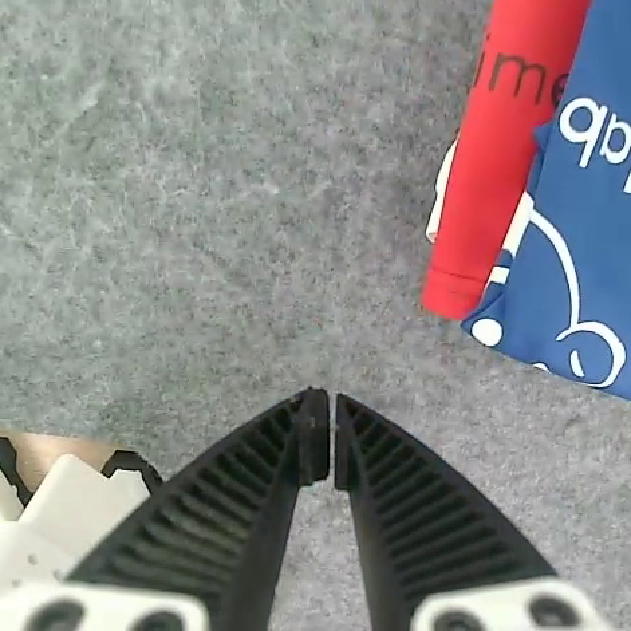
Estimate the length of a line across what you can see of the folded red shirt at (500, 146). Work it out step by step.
True size ≈ 2.6 cm
Endpoints: (458, 133), (532, 156)
Apparent size = √((532 - 458)² + (156 - 133)²) = 77 px
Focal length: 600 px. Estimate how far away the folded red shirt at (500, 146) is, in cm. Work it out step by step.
Distance from the camera = focal length × true size / apparent size = 600 × 2.6 / 77 = 20.3 cm
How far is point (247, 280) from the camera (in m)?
0.238
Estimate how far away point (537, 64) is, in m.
0.196
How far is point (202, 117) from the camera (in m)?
0.218
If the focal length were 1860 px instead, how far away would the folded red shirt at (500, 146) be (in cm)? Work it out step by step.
Distance from the camera = focal length × true size / apparent size = 1860 × 2.6 / 77 = 62.8 cm
